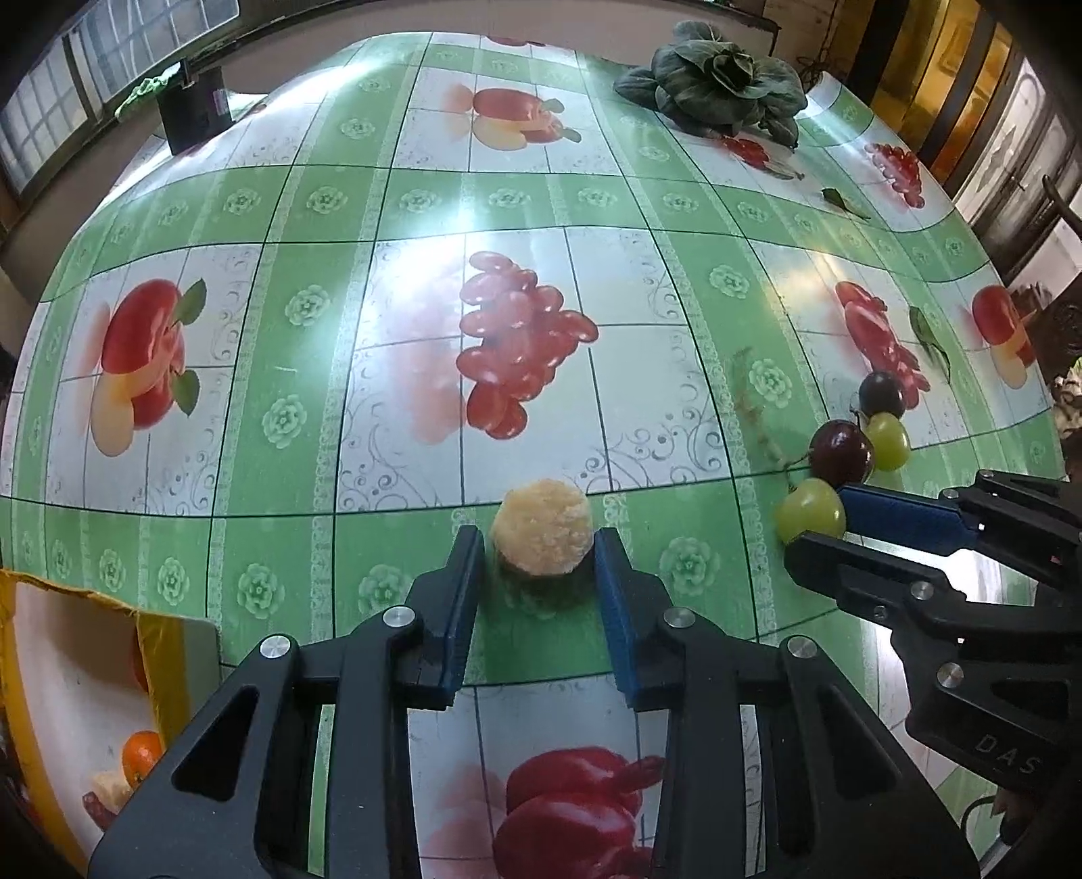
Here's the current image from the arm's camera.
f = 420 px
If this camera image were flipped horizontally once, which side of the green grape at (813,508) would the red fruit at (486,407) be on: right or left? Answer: right
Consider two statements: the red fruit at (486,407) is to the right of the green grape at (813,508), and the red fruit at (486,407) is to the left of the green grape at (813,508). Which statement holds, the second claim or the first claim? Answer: the second claim
